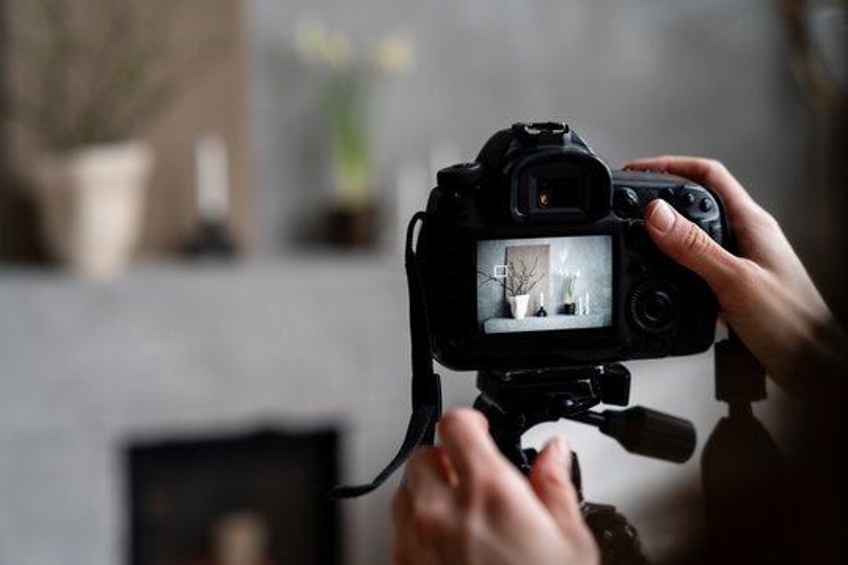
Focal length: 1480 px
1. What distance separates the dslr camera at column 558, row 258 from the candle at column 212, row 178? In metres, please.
1.184
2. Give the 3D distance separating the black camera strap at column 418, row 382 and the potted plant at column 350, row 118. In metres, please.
1.229
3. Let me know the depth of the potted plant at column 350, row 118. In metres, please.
1.981
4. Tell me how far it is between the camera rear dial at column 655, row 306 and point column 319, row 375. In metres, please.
1.097
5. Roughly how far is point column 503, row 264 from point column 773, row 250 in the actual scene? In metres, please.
0.147
